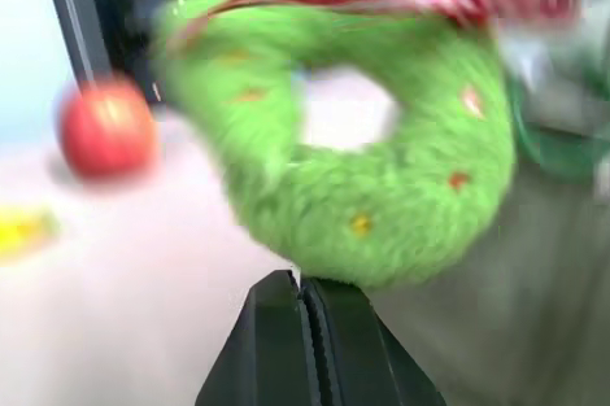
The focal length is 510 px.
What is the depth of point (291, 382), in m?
0.064
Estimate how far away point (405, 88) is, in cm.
9.2
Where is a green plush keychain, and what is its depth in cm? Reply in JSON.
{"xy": [386, 213], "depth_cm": 8.3}
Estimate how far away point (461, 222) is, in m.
0.086
